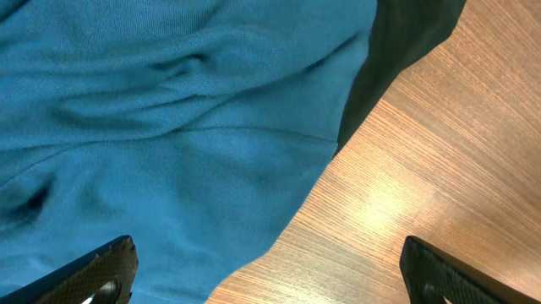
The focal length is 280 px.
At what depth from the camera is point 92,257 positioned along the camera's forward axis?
7.5cm

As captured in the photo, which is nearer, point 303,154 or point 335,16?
point 335,16

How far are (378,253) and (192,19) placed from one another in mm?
278

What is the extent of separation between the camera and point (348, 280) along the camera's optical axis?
29.1cm

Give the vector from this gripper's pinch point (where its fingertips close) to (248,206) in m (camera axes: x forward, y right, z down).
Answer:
(0.101, -0.016, 0.005)

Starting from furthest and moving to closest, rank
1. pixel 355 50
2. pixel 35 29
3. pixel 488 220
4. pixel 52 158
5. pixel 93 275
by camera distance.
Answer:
pixel 488 220
pixel 355 50
pixel 52 158
pixel 35 29
pixel 93 275

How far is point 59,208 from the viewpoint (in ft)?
0.57

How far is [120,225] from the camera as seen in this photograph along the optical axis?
199mm

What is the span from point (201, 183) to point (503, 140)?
0.31m

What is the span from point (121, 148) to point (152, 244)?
8.5 centimetres

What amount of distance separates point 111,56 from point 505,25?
0.33 meters

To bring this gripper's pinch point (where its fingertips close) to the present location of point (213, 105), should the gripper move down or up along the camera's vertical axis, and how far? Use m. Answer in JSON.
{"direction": "up", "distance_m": 0.064}

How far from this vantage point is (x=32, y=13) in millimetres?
138

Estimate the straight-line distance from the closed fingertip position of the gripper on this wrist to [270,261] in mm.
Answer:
183

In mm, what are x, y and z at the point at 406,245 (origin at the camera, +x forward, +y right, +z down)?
(94, 46, 32)

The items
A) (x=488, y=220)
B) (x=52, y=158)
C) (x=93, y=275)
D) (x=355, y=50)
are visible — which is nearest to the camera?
(x=93, y=275)

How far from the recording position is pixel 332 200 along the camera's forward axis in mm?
261

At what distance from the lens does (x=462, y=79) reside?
0.26 metres

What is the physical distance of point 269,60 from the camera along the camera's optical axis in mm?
157

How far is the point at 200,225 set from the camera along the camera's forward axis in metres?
0.20

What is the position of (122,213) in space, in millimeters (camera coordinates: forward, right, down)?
(193, -105, 43)

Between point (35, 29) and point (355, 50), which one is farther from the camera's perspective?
point (355, 50)

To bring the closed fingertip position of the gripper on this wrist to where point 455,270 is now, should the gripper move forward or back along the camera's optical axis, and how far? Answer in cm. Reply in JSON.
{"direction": "back", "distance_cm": 2.6}

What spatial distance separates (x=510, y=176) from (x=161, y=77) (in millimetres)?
370

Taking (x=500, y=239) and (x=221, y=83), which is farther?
(x=500, y=239)

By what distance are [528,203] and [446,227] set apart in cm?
11.3

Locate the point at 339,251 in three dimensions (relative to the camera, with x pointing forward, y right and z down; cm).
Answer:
(27.8, 6.9, 10.0)
